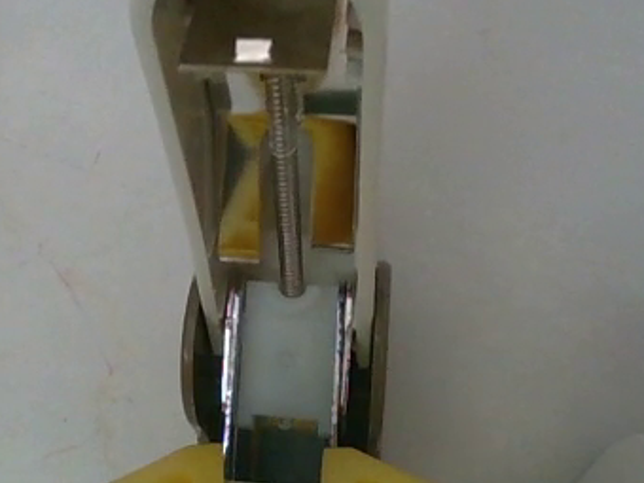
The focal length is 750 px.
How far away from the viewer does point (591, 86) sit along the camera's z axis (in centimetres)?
12.6

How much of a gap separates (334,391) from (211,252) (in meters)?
0.025

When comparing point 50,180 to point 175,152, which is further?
point 50,180

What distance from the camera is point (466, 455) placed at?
0.384ft

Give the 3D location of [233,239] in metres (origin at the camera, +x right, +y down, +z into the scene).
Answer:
(-0.011, 0.000, 0.088)

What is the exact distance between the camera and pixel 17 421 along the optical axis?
12.2cm

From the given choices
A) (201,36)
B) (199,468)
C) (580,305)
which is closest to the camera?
(201,36)

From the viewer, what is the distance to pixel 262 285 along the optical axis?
3.79 inches

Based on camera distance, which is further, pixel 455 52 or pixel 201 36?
pixel 455 52

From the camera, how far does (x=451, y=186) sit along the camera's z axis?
0.408 feet

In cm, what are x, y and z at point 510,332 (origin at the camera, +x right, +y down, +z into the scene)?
(2.9, 1.4, 12.0)

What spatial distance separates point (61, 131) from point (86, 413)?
0.164ft

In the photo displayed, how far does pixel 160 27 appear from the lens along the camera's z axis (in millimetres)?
62

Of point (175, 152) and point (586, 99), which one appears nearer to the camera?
point (175, 152)

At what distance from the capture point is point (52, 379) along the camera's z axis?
0.123 meters

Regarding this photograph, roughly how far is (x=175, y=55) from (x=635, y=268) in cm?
8.6

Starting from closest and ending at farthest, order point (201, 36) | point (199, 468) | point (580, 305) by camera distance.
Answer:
point (201, 36) → point (199, 468) → point (580, 305)

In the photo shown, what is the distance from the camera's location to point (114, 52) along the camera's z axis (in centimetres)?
13.3

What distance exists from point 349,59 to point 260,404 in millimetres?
51

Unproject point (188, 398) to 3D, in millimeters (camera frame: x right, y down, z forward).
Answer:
(-18, 21, 98)

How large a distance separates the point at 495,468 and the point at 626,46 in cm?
7.2

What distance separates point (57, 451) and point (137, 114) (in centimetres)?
5.9

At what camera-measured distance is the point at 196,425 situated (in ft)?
0.325
